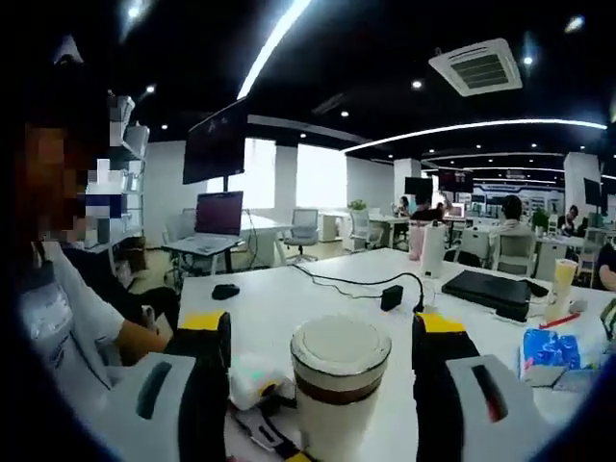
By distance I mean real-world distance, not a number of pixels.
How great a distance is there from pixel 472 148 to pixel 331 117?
12.674ft

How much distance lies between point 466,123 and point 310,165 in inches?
157.87

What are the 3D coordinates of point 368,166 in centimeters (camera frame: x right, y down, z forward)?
(158.0, -186.6, 627.4)

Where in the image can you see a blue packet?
(551, 348)

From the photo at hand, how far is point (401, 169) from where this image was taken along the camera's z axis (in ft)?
19.83

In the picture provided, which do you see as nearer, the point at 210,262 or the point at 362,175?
the point at 210,262

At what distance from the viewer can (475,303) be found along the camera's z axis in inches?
18.26

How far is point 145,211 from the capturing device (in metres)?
3.20

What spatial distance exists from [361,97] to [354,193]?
335.6 centimetres

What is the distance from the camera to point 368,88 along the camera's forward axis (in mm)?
2617

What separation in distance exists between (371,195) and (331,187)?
143.2 centimetres

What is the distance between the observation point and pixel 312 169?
17.764ft

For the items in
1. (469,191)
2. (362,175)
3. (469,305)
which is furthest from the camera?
(362,175)

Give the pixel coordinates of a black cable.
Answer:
[351, 281]

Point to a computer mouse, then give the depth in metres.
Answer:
(225, 291), 0.577 metres

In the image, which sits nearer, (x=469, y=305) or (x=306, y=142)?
(x=469, y=305)

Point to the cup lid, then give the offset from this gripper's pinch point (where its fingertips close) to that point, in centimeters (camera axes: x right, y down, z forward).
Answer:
(340,354), offset (0.0, 1.4, -3.6)

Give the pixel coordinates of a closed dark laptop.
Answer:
(493, 289)

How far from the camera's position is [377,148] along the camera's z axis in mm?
5828

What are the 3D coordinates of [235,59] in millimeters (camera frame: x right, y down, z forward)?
(-1079, -2112, 1794)

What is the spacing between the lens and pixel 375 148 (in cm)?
591.2

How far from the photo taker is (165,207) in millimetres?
3468
